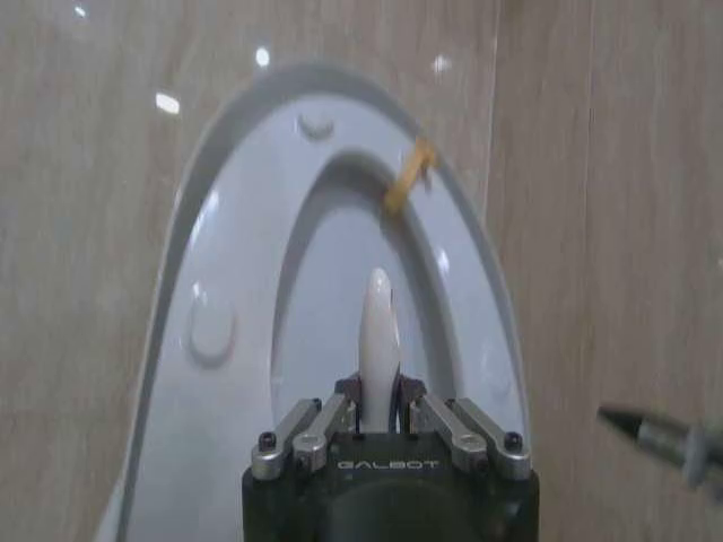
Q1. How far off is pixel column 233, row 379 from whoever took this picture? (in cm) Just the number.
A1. 26.9

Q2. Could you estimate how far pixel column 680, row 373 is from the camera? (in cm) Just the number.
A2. 54.9

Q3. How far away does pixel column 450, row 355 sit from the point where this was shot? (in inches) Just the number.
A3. 15.6

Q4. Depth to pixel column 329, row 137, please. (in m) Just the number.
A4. 0.407

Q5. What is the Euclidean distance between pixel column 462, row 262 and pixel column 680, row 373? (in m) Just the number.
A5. 0.400

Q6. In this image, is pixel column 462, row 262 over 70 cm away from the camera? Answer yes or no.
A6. no

